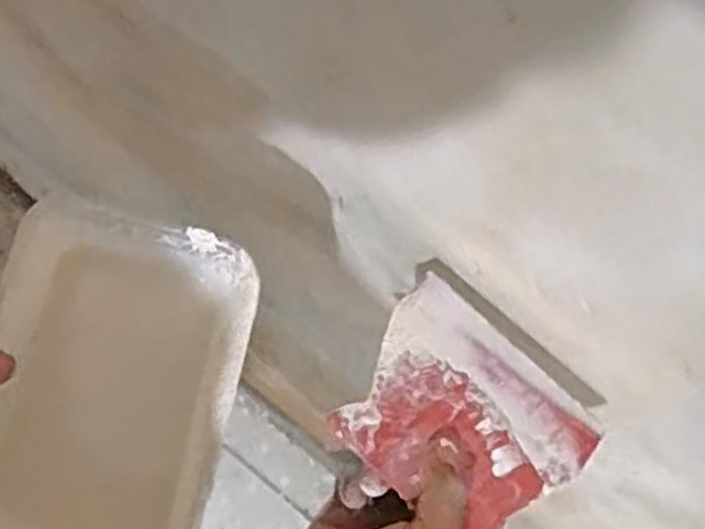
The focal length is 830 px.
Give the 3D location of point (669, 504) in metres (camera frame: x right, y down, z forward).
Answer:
(0.192, 0.152, 0.565)

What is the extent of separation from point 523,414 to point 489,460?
0.110ft

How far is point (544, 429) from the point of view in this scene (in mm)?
463

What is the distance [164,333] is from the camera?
1.332 feet

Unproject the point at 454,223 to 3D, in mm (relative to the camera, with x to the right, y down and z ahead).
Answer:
(48, -20, 444)

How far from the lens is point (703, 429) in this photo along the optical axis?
0.46m

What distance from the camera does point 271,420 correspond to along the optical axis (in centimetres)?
129.1

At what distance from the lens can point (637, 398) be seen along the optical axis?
18.78 inches

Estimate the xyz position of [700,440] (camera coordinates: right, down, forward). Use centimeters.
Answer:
(17.4, 9.3, 47.1)

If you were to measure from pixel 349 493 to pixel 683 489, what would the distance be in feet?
0.72

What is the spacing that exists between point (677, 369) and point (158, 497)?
0.844 ft

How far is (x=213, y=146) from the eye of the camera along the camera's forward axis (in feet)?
1.86

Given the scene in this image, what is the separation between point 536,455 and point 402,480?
74mm

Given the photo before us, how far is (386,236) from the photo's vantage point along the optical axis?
1.707 feet

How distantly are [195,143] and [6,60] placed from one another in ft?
0.92

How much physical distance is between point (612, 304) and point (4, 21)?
1.767 ft

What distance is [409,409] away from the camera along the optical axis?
441mm

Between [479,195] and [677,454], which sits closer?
[479,195]

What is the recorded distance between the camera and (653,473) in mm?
543
